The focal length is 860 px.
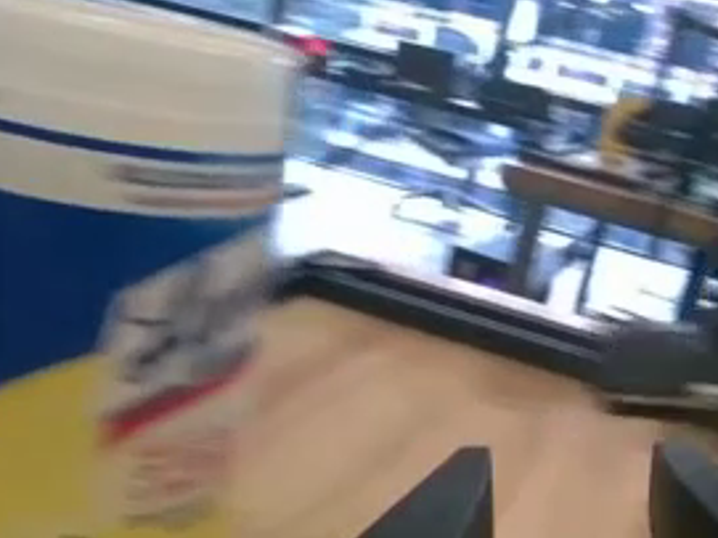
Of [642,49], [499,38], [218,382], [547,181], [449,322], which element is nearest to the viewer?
[218,382]

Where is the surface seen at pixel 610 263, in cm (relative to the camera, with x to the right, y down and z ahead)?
(82.0, -1.9, 270.6)

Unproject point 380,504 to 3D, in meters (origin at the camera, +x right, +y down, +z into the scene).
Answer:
(0.012, 0.120, 0.433)

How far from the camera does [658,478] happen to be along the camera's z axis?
96mm

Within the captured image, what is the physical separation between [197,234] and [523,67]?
4439mm

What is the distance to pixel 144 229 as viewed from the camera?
257 millimetres

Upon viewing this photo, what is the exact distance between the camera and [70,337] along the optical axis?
262 mm

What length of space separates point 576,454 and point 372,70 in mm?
4032

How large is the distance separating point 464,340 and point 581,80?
3930 millimetres

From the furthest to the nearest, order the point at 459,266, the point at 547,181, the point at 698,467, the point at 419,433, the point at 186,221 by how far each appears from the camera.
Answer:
the point at 459,266 → the point at 547,181 → the point at 419,433 → the point at 186,221 → the point at 698,467

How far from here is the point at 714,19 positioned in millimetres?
4012

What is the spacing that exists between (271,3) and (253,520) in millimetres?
4967

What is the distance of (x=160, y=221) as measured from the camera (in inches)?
10.19

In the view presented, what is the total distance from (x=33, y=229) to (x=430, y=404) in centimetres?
35.7

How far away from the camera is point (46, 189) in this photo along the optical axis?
252mm

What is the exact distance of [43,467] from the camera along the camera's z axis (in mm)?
273

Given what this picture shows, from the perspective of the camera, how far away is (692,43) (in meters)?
4.082

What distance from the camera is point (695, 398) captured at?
0.248 metres

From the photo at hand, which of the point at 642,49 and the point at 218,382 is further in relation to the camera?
the point at 642,49

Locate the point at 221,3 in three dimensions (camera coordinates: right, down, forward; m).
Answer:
(-0.753, -1.509, 5.217)

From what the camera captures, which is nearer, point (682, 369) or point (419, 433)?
point (682, 369)

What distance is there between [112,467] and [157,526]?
28mm

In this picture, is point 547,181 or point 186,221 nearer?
point 186,221
